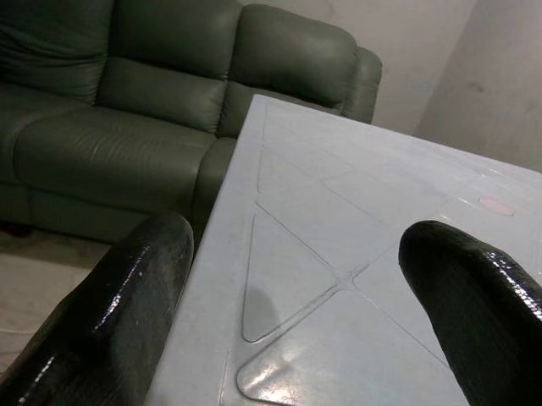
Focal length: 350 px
1. Does the surface at column 13, row 156 or the surface at column 480, row 381 sit farther from the camera? Answer in a sentence.
The surface at column 13, row 156 is the more distant one.
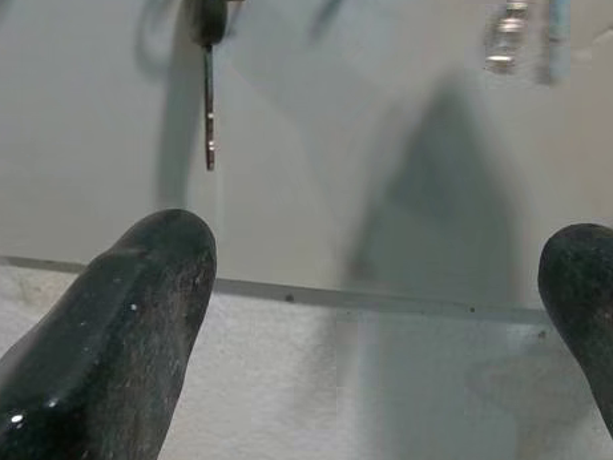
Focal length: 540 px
2. Does the surface at column 452, row 71 or the surface at column 241, row 302 sit farther from the camera? Answer in a sentence.
The surface at column 241, row 302 is the more distant one.
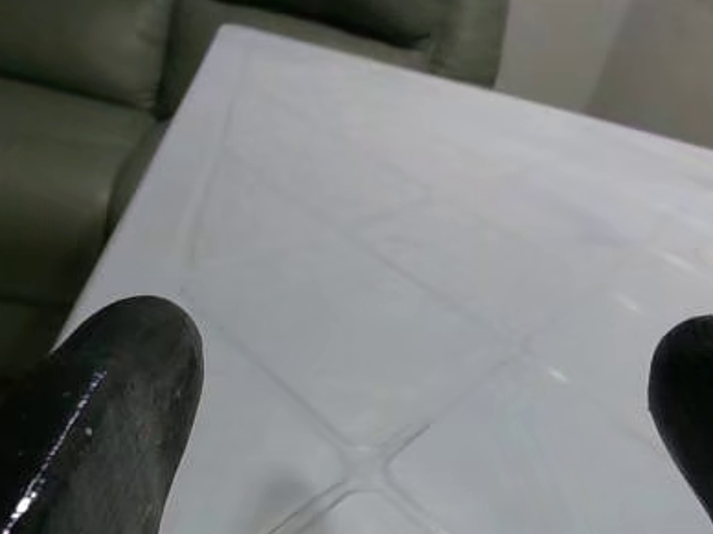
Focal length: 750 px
3. Does the surface at column 478, row 195 or the surface at column 598, row 417 sit farther from the camera? Answer in a sentence.
The surface at column 478, row 195 is the more distant one.
